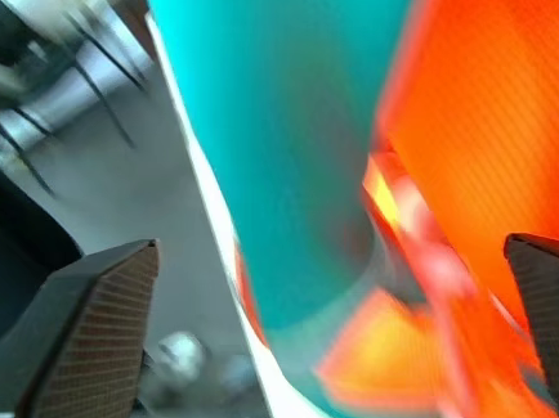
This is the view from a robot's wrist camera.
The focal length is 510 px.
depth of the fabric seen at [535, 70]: 0.088 metres
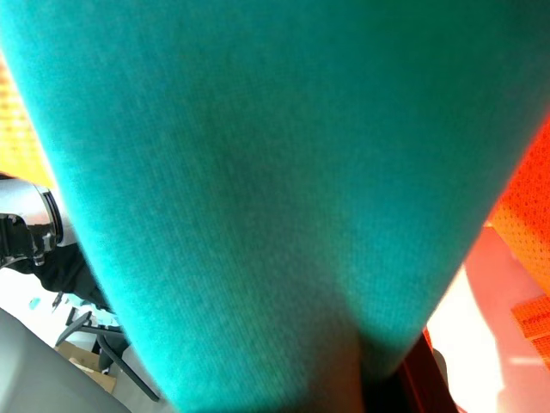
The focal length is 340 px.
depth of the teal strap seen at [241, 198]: 0.049 metres
